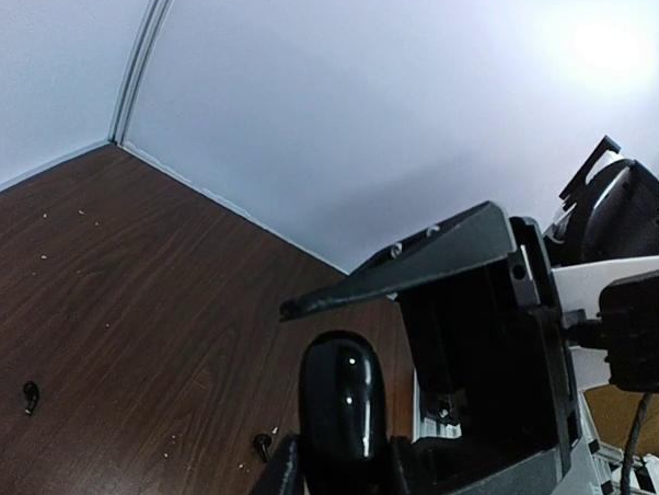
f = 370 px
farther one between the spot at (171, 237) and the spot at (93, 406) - the spot at (171, 237)
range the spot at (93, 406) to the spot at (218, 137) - 53.5 centimetres
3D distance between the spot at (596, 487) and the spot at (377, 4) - 99.5 centimetres
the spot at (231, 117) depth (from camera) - 65.3 centimetres
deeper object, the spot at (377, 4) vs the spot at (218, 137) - the spot at (218, 137)
